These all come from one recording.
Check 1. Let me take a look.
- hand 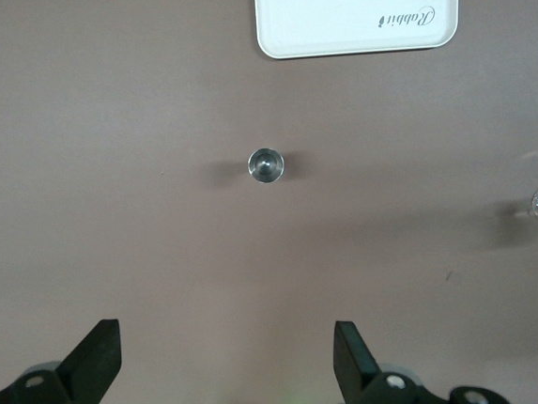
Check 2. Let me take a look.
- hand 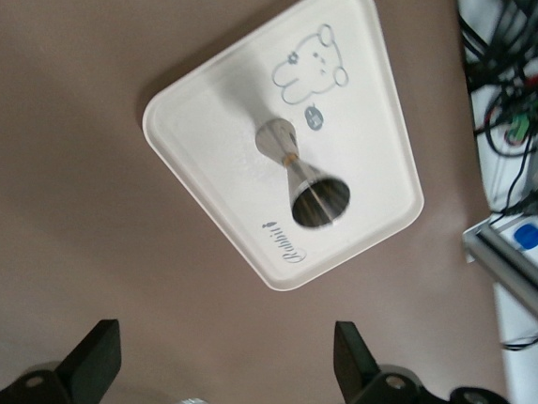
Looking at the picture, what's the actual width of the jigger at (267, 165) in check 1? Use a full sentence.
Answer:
The true width of the jigger at (267, 165) in check 1 is 4.8 cm.
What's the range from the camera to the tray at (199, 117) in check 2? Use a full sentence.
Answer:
Relative to the camera, the tray at (199, 117) in check 2 sits at a depth of 32.3 cm.
